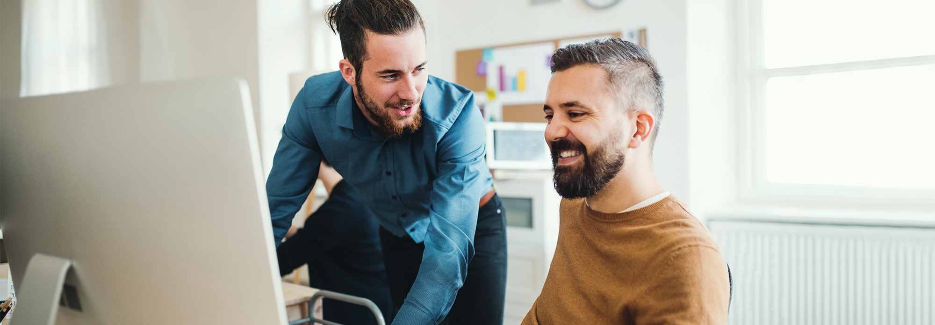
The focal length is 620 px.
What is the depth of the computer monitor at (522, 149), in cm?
288.7
